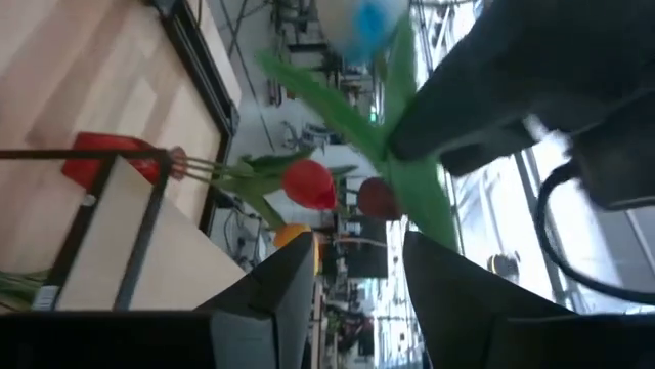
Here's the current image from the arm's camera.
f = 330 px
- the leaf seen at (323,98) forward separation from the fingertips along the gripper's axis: 33 millimetres
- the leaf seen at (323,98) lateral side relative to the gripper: left
